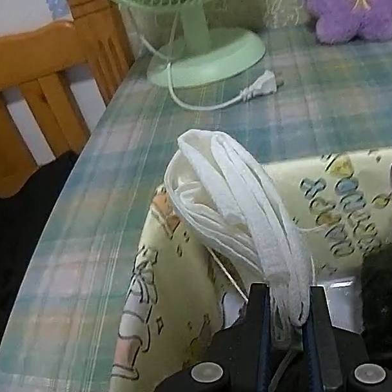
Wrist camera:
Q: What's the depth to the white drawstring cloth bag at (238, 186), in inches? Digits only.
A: 4.4
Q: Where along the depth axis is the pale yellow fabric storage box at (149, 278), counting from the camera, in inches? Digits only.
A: 6.3
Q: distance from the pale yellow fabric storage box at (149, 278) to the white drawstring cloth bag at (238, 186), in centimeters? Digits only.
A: 6.7
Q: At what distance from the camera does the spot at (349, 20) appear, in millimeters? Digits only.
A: 470
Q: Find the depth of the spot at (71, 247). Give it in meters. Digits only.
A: 0.333
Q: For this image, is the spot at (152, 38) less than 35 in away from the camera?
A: Yes.
